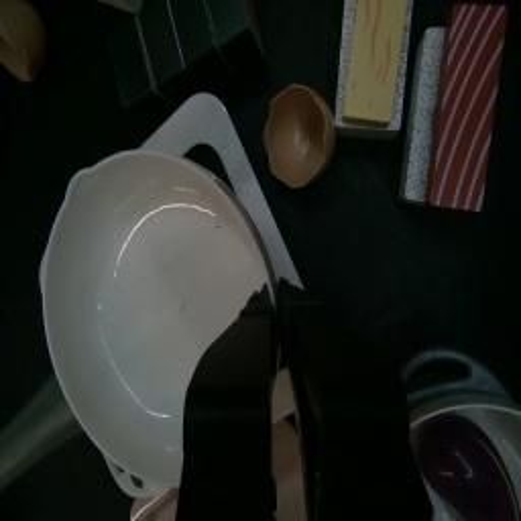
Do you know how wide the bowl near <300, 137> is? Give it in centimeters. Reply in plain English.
A gripper closing on the bowl near <300, 137> needs an opening of about 4.0 cm.

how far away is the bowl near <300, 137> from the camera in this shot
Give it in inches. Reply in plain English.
The distance between the lens and the bowl near <300, 137> is 7.4 in.

